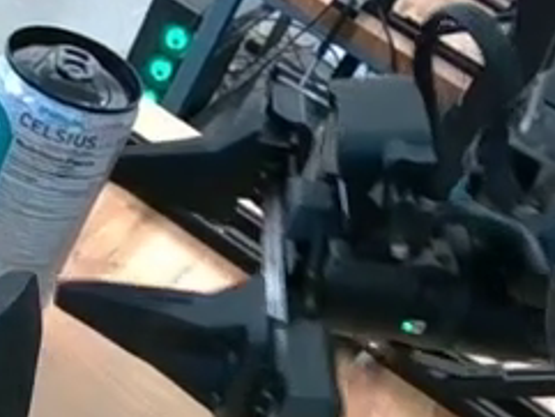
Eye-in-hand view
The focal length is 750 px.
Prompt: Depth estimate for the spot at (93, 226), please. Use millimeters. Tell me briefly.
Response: Approximately 696 mm.

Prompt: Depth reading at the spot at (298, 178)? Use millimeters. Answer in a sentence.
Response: Its depth is about 314 mm.

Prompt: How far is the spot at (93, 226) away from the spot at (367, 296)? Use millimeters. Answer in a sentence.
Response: I'd say 456 mm.

